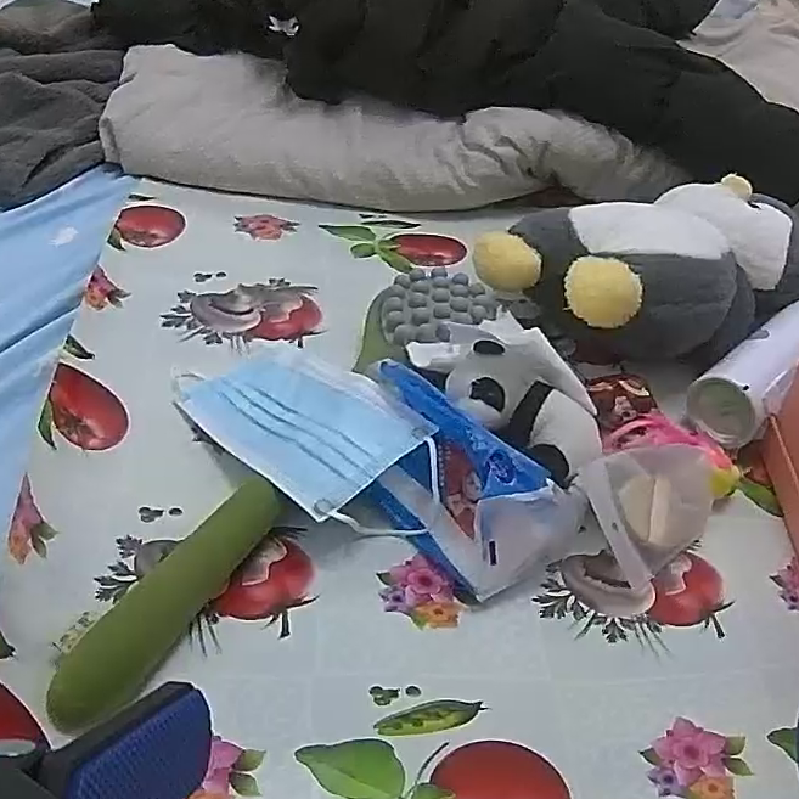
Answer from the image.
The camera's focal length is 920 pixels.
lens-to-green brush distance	45.0 cm
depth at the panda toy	57.2 cm
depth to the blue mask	54.9 cm
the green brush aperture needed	3.8 cm
